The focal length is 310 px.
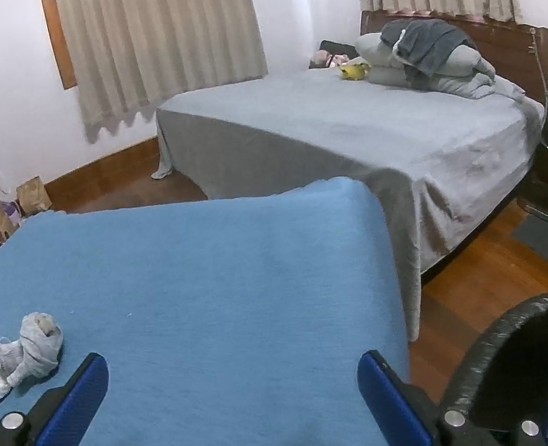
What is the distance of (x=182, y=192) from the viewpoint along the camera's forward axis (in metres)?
1.68

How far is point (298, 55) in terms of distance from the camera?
2.80 meters

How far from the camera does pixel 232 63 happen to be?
2.38 m

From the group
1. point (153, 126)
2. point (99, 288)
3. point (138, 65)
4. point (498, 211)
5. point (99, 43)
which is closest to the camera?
point (99, 288)

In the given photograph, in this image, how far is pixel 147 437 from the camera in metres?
0.15

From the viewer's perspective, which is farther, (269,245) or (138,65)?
(138,65)

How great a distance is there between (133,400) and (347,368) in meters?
0.14

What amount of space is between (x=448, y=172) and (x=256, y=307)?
65.6 centimetres

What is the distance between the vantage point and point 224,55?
2.31 m

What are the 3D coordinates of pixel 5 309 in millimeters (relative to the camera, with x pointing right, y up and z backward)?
(-320, -93, -260)

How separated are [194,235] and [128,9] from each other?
7.592 feet

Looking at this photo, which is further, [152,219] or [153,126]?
[153,126]

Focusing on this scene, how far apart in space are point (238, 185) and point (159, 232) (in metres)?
0.89

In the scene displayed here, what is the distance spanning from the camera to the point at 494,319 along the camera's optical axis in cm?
74.6

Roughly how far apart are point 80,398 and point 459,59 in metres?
1.73

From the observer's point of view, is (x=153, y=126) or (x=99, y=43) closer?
(x=99, y=43)

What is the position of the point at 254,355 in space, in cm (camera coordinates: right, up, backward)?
(-1.2, -8.9, -19.7)

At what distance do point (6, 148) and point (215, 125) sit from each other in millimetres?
1733

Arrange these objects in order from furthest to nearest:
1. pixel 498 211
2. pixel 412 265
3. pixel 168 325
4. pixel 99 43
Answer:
1. pixel 99 43
2. pixel 498 211
3. pixel 412 265
4. pixel 168 325

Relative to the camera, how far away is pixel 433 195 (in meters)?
0.63

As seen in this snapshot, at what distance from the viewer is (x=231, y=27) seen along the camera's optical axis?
2.23m

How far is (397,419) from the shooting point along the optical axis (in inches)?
2.83

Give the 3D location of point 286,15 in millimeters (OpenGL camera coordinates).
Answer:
(189, 2021, -2544)
